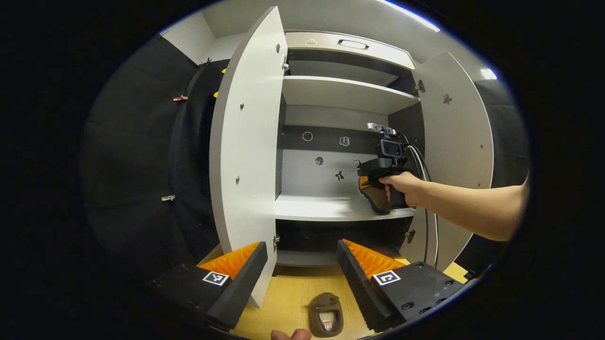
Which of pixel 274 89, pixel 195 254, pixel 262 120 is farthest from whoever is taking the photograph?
pixel 195 254

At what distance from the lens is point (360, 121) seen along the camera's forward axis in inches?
26.35

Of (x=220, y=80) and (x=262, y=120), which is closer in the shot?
(x=262, y=120)

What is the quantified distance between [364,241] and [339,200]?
23.4 cm

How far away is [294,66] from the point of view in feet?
1.675

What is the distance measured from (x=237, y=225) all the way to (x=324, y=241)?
19.06 inches

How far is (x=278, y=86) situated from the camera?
0.332 meters

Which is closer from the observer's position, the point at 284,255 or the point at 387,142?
the point at 387,142

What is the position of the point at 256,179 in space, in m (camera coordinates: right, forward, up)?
(-0.077, 0.249, -0.014)

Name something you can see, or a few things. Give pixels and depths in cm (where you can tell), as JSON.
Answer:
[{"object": "shoe cabinet", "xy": [350, 95], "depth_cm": 47.0}, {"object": "wooden floor", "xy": [288, 302]}]

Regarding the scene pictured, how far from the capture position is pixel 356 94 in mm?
456

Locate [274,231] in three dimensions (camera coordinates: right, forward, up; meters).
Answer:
(-0.080, 0.405, -0.199)

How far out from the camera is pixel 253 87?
7.02 inches

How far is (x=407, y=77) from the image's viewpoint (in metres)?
0.375

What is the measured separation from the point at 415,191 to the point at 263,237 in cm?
33.7

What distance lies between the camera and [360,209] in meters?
0.459

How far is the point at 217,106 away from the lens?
0.400 feet

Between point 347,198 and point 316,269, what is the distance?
1.218 ft
